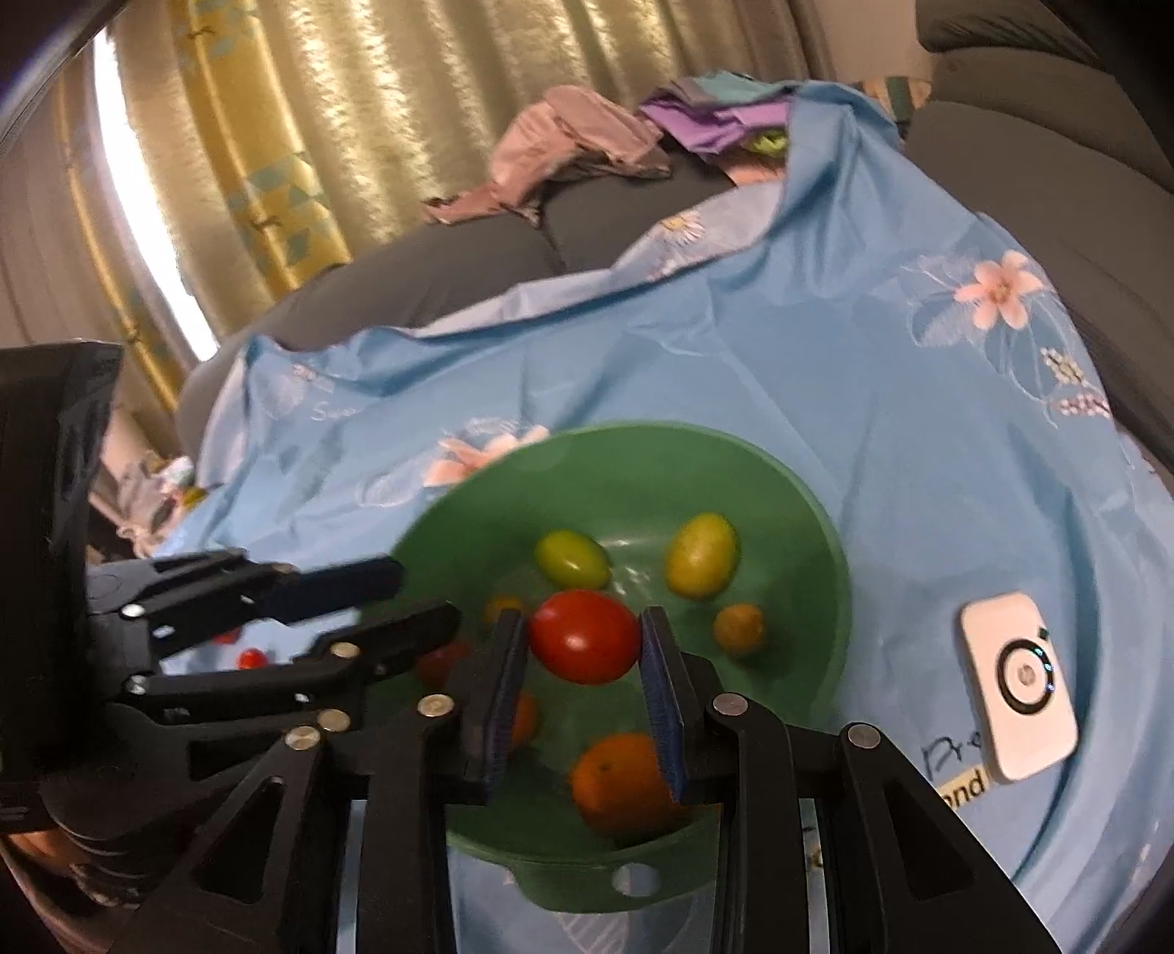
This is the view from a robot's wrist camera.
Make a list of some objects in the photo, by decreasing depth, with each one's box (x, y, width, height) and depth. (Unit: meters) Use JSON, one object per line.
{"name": "gray sofa", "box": [175, 144, 557, 315], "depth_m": 0.551}
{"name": "pink cloth", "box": [711, 149, 75, 37], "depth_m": 0.479}
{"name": "pink cloth", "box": [424, 85, 247, 140], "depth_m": 0.454}
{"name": "green plastic bowl", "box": [393, 423, 457, 490], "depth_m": 0.247}
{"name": "yellow-green fruit", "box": [535, 530, 76, 59], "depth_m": 0.245}
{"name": "yellow-green fruit", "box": [665, 513, 74, 87], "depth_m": 0.213}
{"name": "yellow-green fruit", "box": [712, 603, 54, 56], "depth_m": 0.189}
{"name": "orange fruit", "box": [511, 690, 28, 61], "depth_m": 0.185}
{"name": "orange fruit", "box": [568, 733, 120, 107], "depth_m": 0.136}

